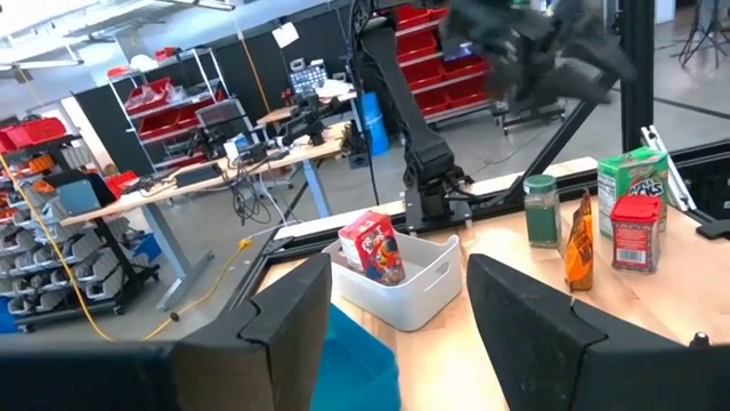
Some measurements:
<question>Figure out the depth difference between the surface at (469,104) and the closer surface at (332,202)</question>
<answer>90 centimetres</answer>
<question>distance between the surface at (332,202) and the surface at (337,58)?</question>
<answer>186 centimetres</answer>
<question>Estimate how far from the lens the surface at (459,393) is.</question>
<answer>39 centimetres</answer>
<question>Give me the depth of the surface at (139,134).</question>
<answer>444 centimetres</answer>
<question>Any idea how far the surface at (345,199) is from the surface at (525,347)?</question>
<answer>334 centimetres</answer>
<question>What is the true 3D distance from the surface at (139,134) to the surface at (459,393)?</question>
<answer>509 centimetres</answer>
